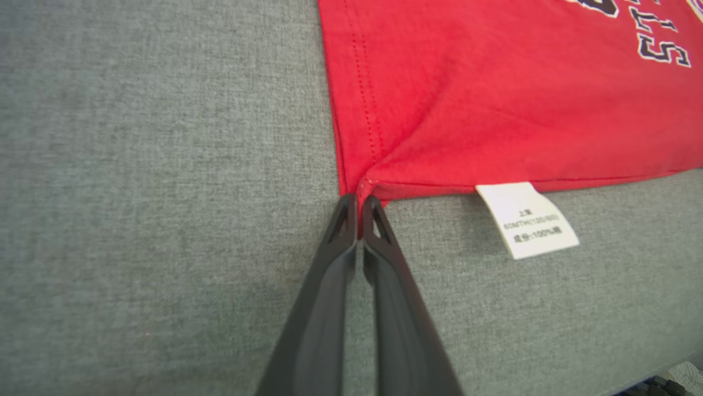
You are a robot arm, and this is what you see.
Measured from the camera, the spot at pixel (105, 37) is 9.3 centimetres away.
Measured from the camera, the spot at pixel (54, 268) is 7.6 centimetres away.
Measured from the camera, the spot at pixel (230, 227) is 9.0 centimetres away.
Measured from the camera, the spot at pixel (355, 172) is 10.3 centimetres away.
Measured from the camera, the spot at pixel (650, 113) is 15.8 centimetres away.
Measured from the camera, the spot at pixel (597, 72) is 15.4 centimetres away.
